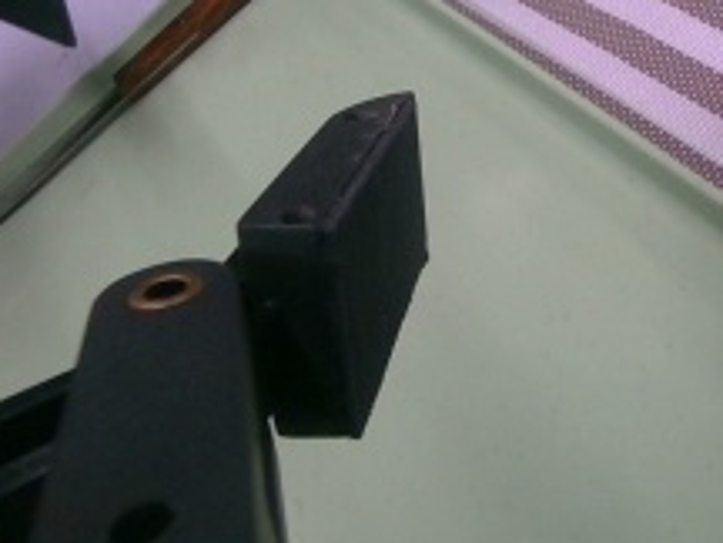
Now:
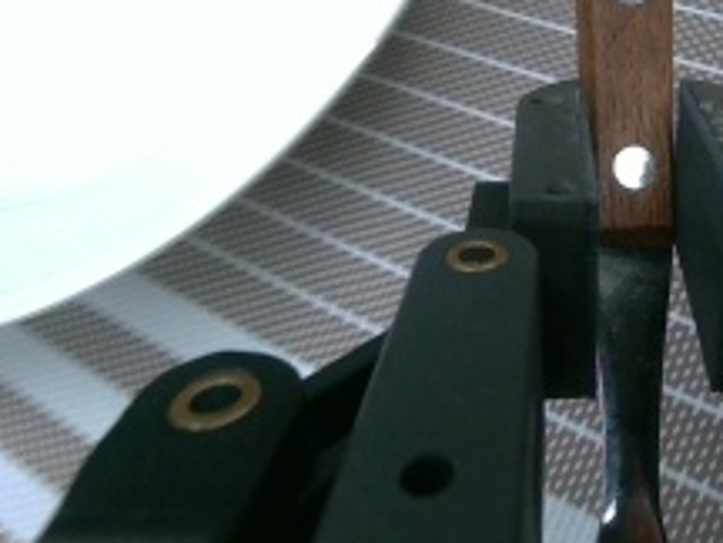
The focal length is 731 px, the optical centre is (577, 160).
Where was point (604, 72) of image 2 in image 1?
out of view
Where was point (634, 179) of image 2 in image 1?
out of view
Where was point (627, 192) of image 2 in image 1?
out of view
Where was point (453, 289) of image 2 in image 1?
on the gripper
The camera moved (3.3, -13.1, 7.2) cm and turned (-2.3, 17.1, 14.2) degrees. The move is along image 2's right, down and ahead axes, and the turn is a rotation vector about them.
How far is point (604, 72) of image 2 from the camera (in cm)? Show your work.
Match in image 1: out of view, so can't triangulate
Depth ≈ 9.4 cm
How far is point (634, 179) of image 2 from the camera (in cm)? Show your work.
Match in image 1: out of view, so can't triangulate
Depth ≈ 9.4 cm
